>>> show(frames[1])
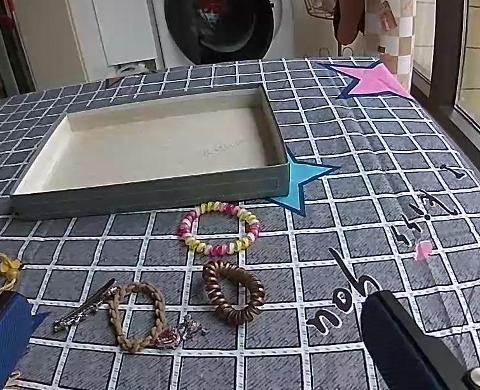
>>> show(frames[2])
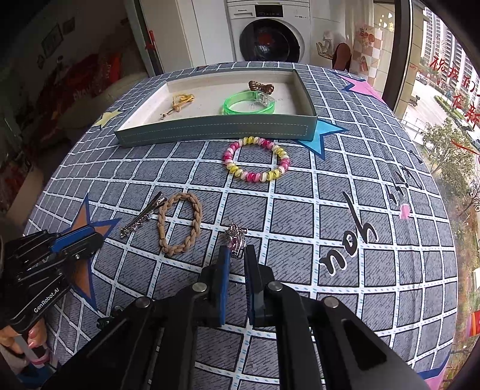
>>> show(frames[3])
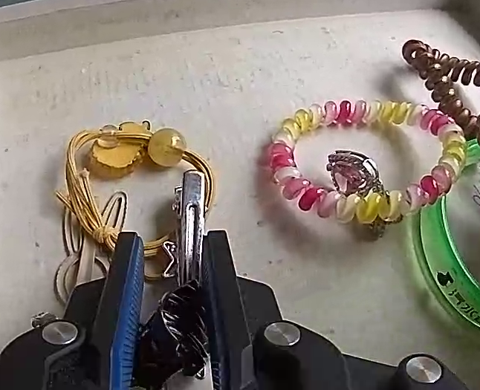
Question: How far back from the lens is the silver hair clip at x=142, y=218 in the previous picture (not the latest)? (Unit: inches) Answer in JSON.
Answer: {"value_in": 6.7}

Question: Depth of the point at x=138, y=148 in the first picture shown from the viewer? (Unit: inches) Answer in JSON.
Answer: {"value_in": 18.8}

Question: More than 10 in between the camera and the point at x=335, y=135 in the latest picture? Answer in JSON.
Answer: {"value": false}

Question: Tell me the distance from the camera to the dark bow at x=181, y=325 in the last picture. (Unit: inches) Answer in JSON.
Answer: {"value_in": 4.7}

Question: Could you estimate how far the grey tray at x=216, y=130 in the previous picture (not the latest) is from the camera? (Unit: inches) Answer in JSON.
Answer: {"value_in": 8.5}

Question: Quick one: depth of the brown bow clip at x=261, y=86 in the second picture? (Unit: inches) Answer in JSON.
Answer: {"value_in": 11.1}

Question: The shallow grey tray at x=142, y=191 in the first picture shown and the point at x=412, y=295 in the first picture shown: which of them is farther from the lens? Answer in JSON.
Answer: {"value": "shallow grey tray at x=142, y=191 in the first picture shown"}

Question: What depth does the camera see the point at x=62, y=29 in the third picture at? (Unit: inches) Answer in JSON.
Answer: {"value_in": 7.3}

